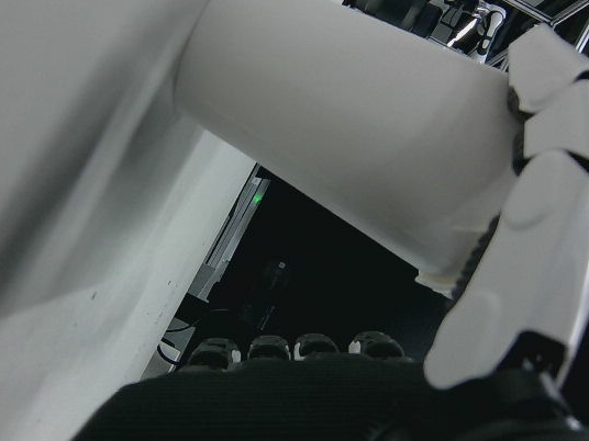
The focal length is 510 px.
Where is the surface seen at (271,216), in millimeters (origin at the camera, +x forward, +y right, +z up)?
(725, -32, 5)

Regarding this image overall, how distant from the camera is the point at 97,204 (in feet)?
0.474

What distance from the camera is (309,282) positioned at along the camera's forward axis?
72.9cm

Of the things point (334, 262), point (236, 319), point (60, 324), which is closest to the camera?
point (60, 324)

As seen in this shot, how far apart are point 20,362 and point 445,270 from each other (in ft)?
0.414

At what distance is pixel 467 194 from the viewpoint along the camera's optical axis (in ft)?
0.403

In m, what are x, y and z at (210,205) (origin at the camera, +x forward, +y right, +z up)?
(0.372, -0.062, 0.011)

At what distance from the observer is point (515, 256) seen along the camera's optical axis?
0.262 ft

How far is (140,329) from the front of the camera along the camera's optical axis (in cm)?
35.4

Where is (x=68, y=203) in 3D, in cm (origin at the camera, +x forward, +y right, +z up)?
(12.4, -5.6, 0.4)

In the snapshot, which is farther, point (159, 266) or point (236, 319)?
point (236, 319)

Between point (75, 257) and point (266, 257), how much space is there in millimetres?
585

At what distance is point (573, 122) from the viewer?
8.7 cm

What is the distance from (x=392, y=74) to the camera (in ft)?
0.438

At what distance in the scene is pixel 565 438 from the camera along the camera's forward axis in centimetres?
6.6

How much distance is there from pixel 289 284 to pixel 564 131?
0.656 meters

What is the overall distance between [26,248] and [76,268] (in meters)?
0.042

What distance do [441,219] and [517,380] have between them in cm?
6.0

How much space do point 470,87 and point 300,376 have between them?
8.1cm

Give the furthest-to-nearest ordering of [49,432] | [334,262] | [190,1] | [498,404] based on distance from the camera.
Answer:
1. [334,262]
2. [49,432]
3. [190,1]
4. [498,404]

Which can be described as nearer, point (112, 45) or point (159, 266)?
point (112, 45)

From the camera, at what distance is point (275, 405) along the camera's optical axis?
3.27 inches

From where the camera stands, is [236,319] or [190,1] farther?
[236,319]
